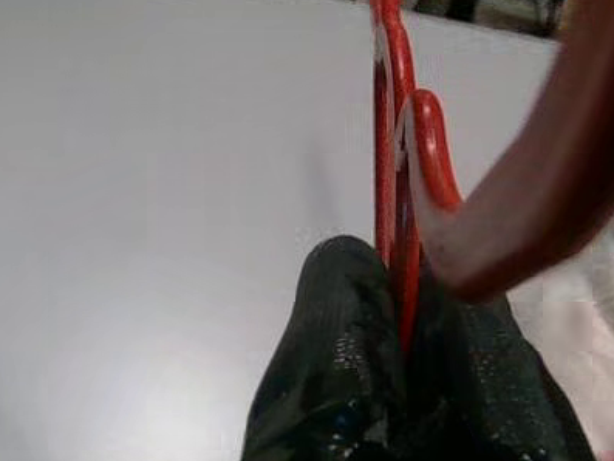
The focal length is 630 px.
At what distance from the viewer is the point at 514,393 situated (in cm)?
6.2

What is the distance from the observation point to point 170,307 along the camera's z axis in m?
0.285

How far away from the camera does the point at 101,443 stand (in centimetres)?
22.8

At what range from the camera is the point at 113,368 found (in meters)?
0.255

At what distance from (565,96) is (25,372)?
0.250m

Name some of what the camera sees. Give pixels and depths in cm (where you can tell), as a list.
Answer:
- red wire [381, 44]
- curved hook [593, 90]: 4.5 cm

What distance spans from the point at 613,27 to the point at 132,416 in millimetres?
228

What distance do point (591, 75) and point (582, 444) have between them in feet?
0.124

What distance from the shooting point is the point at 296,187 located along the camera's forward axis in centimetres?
37.3

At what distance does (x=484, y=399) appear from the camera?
61 millimetres

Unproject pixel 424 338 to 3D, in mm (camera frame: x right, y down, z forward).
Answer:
(13, 12, 70)

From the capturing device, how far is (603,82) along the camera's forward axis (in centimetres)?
4.4

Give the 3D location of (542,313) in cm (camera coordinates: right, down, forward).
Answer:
(11.1, 3.9, 29.2)

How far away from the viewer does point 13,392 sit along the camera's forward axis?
0.797 feet

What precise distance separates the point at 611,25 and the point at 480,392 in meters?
0.036
